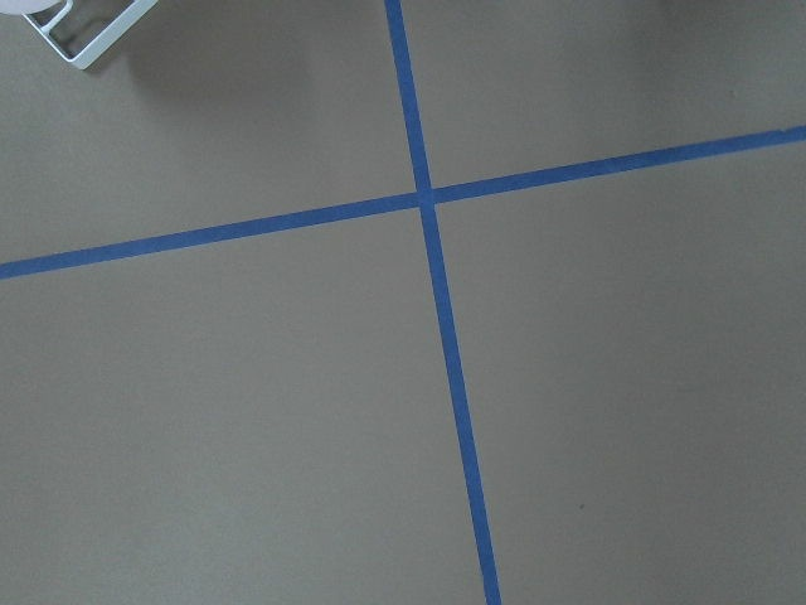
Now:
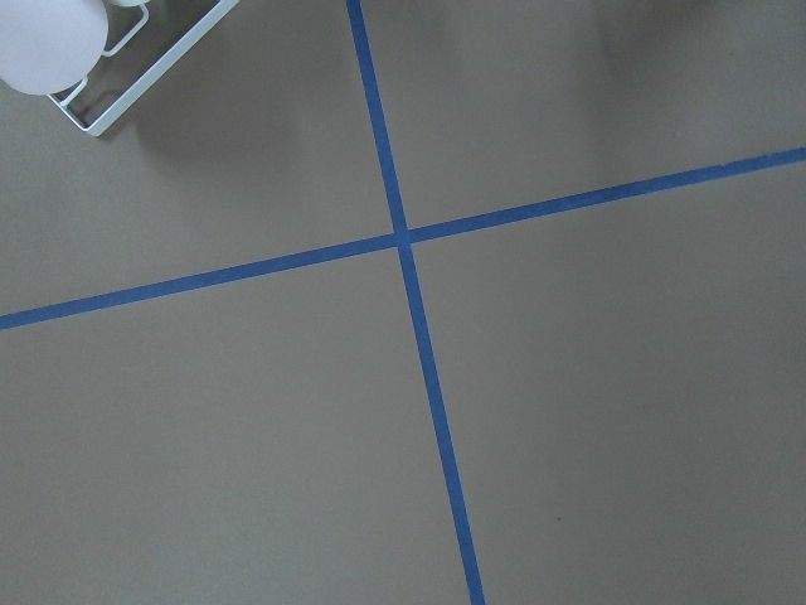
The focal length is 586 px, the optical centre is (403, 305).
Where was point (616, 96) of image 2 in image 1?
[671, 46]
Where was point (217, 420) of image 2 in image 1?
[214, 391]
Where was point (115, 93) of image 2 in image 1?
[104, 20]
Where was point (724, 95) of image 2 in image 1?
[790, 51]
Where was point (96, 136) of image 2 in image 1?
[82, 69]
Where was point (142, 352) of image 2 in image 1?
[133, 314]
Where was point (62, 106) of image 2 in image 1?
[43, 32]
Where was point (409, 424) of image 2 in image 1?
[426, 402]
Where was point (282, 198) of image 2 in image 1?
[292, 147]
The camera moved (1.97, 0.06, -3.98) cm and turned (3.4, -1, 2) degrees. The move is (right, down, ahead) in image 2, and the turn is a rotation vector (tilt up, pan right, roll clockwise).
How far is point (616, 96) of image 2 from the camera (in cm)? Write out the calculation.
Match in image 1: (671, 46)
Lens distortion: small
Without the rotation = (671, 46) rotated by (-3.4, 1, -2) degrees = (668, 76)
Disparity in x = 668 - 616 = 52 px
Pixels from centre = 668 - 403 = 265 px
Depth = (focal length × move right - pixels from centre × move ahead) / disparity = (586 × 1.97 - 265 × (-3.98)) / 52 = (1154.42 - (-1054.7)) / 52 = 2209.12 / 52 = 42.5 cm
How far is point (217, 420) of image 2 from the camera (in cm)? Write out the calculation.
Match in image 1: (214, 391)
Lens distortion: small
Without the rotation = (214, 391) rotated by (-3.4, 1, -2) degrees = (227, 433)
Disparity in y = 433 - 420 = 13 px
Pixels from centre = 433 - 305 = 128 px
Depth = (focal length × move down - pixels from centre × move ahead) / disparity = (586 × 0.06 - 128 × (-3.98)) / 13 = (35.16 - (-509.44)) / 13 = 544.6 / 13 = 41.9 cm
